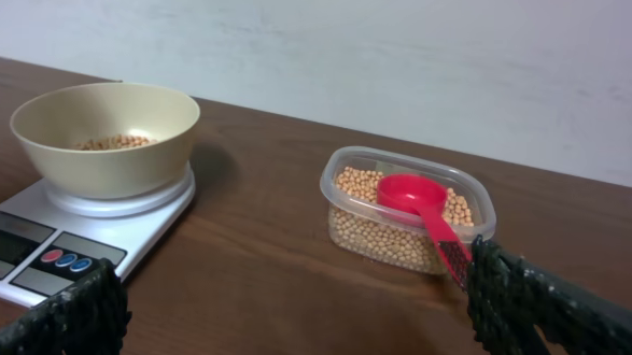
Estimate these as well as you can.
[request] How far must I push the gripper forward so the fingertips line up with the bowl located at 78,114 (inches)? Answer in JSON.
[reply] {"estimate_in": 12}
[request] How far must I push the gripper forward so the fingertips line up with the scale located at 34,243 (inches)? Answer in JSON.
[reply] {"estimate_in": 6}
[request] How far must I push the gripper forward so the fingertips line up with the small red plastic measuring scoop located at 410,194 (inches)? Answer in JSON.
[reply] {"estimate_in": 9}
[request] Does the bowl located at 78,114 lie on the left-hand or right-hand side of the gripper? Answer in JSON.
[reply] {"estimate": "left"}
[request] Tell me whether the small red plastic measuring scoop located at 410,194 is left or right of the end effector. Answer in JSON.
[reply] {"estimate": "right"}
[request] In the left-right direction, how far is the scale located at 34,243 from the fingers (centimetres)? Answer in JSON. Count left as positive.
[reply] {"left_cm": 21}
